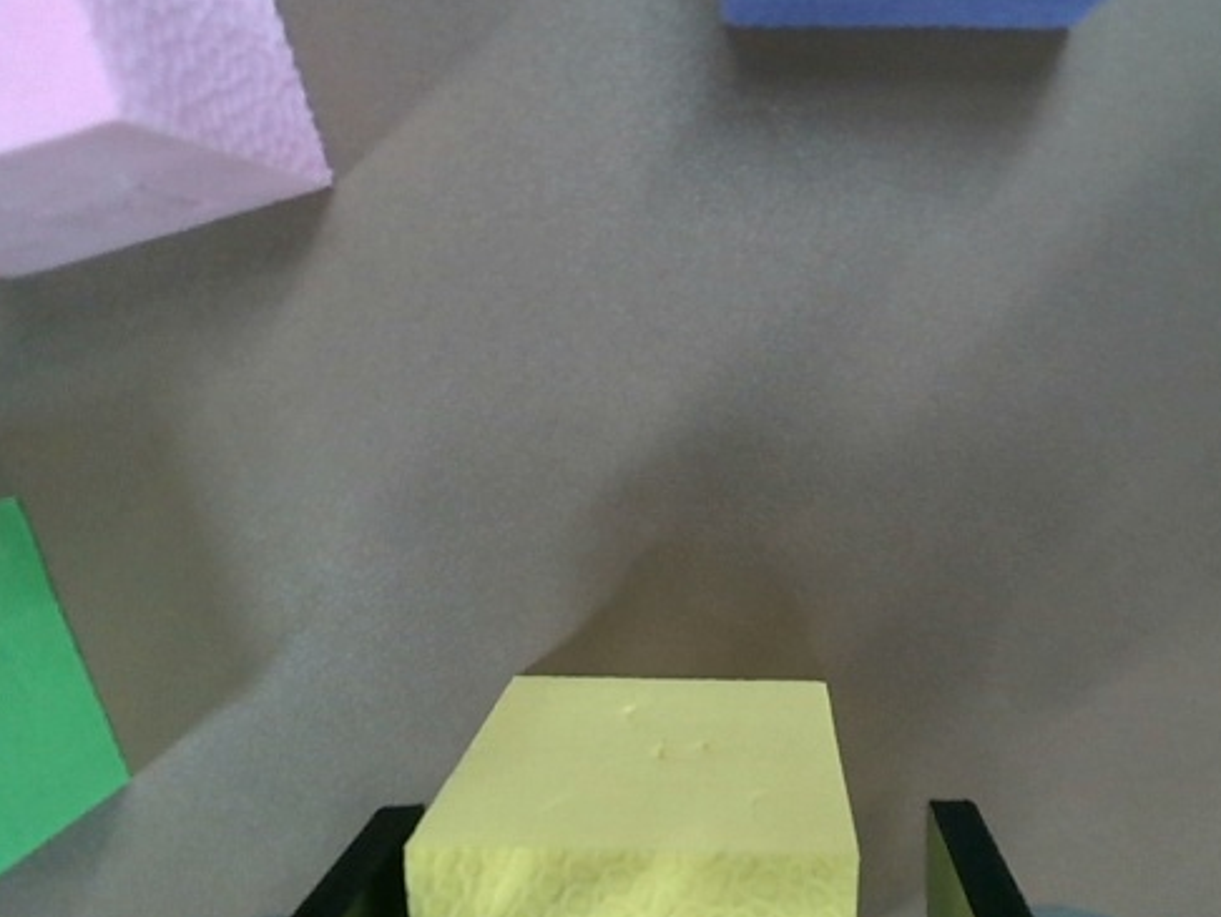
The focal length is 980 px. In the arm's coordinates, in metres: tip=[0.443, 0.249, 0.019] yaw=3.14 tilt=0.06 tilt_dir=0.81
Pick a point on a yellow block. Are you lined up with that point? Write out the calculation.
Yellow block: at (631, 862)
Spot straight below the gripper: (677, 830)
Error right in the image: about -0.002 m
Error up in the image: about 0.017 m (measured in the arm's xy plane; from this camera angle, the point appears below the landing spot)
Image right, in the arm's axes = (cos(yaw), sin(yaw)) = (cos(3.14), sin(3.14)) = (-1.000, 0.002)
Image up, in the arm's axes = (-sin(yaw), cos(yaw)) = (-0.002, -1.000)
Move = error right * image right + error up * image up = -0.002 * (-1.000, 0.002) + 0.017 * (-0.002, -1.000) = (0.002, -0.017) m
Target = tip + move = (0.443, 0.249) + (0.002, -0.017) = (0.445, 0.232) m
Distance to move = sqrt(0.002^2 + (-0.017)^2) = 0.017 m
Lined up (within 0.02 m)? 0.017 < 0.02, so yes
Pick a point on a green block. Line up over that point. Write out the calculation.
Green block: at (23, 747)
Spot straight below the gripper: (677, 830)
Error right in the image: about -0.115 m
Error up in the image: about 0.013 m
Image right, in the arm's axes = (cos(yaw), sin(yaw)) = (cos(3.14), sin(3.14)) = (-1.000, 0.002)
Image up, in the arm's axes = (-sin(yaw), cos(yaw)) = (-0.002, -1.000)
Move = error right * image right + error up * image up = -0.115 * (-1.000, 0.002) + 0.013 * (-0.002, -1.000) = (0.115, -0.013) m
Target = tip + move = (0.443, 0.249) + (0.115, -0.013) = (0.558, 0.236) m
Distance to move = sqrt(0.115^2 + (-0.013)^2) = 0.116 m
Already lined up (within 0.02 m)? 0.116 >= 0.02, so no
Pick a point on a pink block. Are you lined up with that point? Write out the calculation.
Pink block: at (119, 101)
Spot straight below the gripper: (677, 830)
Error right in the image: about -0.060 m
Error up in the image: about 0.112 m
Image right, in the arm's axes = (cos(yaw), sin(yaw)) = (cos(3.14), sin(3.14)) = (-1.000, 0.002)
Image up, in the arm's axes = (-sin(yaw), cos(yaw)) = (-0.002, -1.000)
Move = error right * image right + error up * image up = -0.060 * (-1.000, 0.002) + 0.112 * (-0.002, -1.000) = (0.060, -0.112) m
Target = tip + move = (0.443, 0.249) + (0.060, -0.112) = (0.503, 0.137) m
Distance to move = sqrt(0.060^2 + (-0.112)^2) = 0.127 m
Lined up (within 0.02 m)? 0.127 >= 0.02, so no
